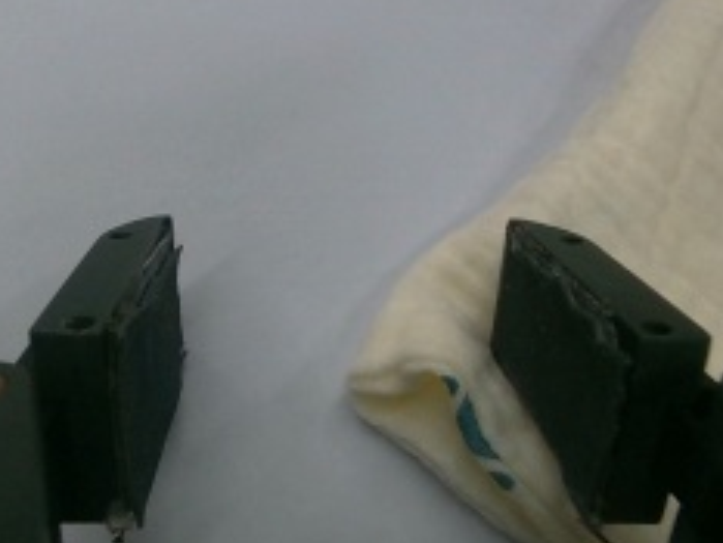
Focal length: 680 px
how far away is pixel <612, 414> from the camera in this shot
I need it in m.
Approximately 0.077 m
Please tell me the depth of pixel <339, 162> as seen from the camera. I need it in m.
Approximately 0.129 m
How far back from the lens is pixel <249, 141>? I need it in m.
Approximately 0.128 m
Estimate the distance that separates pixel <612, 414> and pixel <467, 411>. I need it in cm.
Approximately 2.2 cm
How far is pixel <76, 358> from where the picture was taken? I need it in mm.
Approximately 67 mm
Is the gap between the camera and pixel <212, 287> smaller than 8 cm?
No
